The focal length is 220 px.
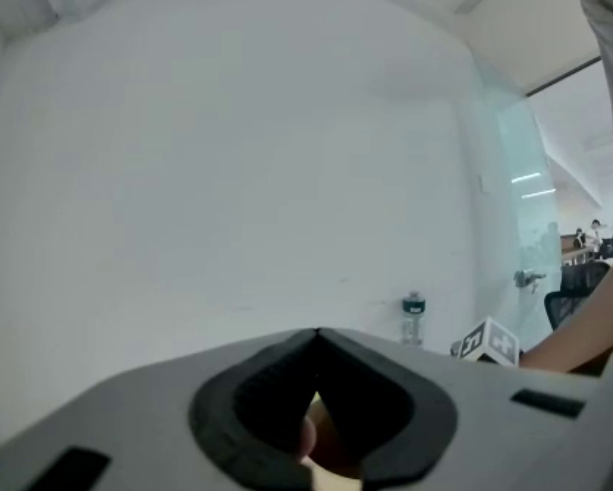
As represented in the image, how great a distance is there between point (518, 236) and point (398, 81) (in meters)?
1.01

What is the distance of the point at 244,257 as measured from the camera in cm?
54.4

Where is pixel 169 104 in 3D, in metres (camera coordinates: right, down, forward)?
(-0.389, -0.383, 0.489)

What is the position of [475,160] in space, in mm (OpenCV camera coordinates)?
(786, -380, 816)

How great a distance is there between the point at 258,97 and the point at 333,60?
0.34m

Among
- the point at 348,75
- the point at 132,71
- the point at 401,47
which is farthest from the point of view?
the point at 401,47

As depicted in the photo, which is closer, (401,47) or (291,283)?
(291,283)

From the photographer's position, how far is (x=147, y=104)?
1.544 feet

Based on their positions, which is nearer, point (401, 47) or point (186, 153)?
point (186, 153)

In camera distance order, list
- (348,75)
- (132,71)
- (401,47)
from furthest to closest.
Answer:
(401,47) → (348,75) → (132,71)

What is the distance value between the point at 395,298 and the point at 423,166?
1.587 ft

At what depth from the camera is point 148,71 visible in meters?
0.46

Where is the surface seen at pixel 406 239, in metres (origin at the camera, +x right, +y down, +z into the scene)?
(0.327, -0.015, 0.680)

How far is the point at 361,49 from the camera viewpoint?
668mm

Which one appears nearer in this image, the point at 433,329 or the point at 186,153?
the point at 186,153

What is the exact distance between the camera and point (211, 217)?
524 millimetres

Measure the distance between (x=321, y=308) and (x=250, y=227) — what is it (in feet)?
0.94

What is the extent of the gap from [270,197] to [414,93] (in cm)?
75.6

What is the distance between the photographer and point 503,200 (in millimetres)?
869

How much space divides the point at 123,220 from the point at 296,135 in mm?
518

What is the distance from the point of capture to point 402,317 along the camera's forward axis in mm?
664

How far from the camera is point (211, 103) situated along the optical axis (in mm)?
522

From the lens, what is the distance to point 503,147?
2.988 ft
